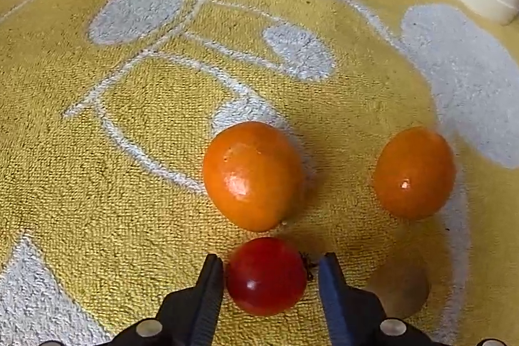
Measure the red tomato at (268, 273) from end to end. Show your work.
Real span ≈ 2.9 cm
Endpoints: (268, 236), (268, 316)
Span in the image = 316 − 236 = 80 px
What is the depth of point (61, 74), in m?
0.147
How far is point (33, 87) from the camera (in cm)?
14.1
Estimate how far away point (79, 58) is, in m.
0.153
